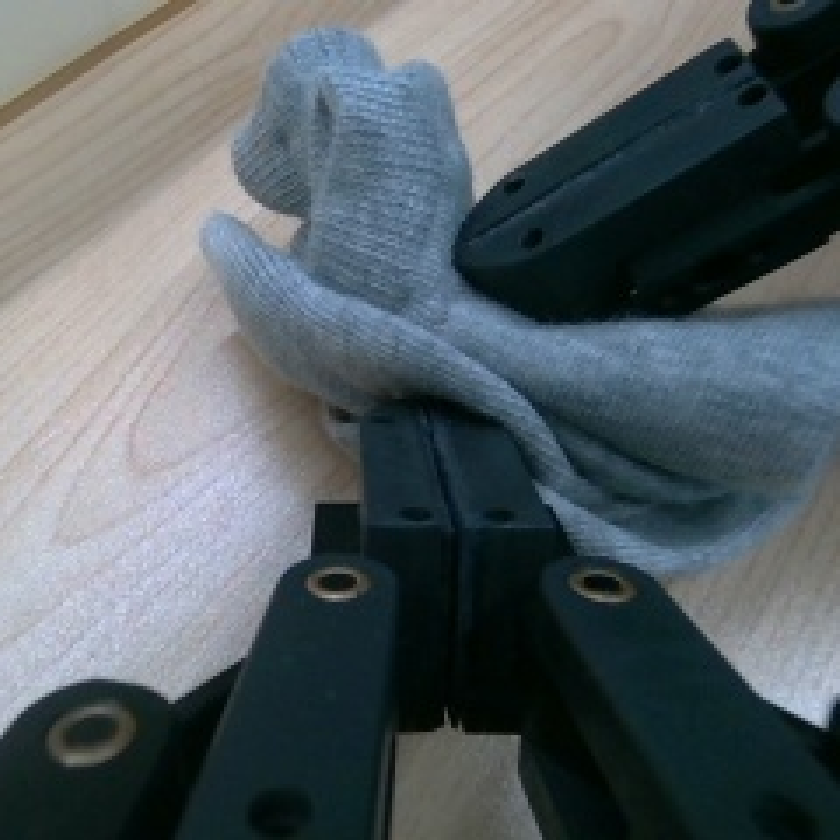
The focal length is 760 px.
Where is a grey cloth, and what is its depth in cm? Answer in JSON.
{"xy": [673, 418], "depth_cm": 7.8}
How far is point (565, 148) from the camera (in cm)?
9.1
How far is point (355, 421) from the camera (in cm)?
10.6
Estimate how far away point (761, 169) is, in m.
0.084
